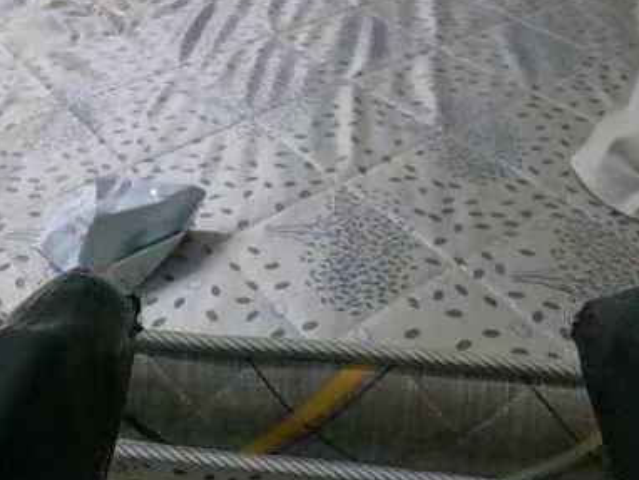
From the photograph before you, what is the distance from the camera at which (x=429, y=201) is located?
0.427 metres

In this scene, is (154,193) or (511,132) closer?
(154,193)

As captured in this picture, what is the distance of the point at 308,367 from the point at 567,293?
148mm

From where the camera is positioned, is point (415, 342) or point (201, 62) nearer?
point (415, 342)

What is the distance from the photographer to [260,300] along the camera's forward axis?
1.200 feet

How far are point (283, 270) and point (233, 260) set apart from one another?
3.0 cm

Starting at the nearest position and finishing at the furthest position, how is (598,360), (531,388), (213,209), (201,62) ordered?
(598,360) < (531,388) < (213,209) < (201,62)

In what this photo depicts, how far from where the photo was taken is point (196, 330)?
35.1cm

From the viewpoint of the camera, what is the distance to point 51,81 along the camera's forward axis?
1.779 feet

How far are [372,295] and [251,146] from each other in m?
0.160

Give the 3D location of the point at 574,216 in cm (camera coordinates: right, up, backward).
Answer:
(15.6, 1.4, -41.8)

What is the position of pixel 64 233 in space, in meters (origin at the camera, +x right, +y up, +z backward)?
(-0.143, 0.003, -0.378)

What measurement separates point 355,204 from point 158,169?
0.443 feet

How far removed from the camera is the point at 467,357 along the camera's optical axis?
333 millimetres

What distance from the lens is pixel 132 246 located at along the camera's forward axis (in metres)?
0.372

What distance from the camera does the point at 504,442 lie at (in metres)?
0.340

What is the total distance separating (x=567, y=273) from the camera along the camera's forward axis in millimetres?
381

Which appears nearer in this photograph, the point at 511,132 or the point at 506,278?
the point at 506,278

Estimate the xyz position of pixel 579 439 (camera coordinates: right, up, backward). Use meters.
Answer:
(0.130, -0.100, -0.335)

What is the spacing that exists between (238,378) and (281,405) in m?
0.026

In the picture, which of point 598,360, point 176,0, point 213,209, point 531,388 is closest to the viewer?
point 598,360

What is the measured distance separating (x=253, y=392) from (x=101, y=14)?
0.441m

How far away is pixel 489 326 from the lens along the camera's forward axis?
1.158 ft
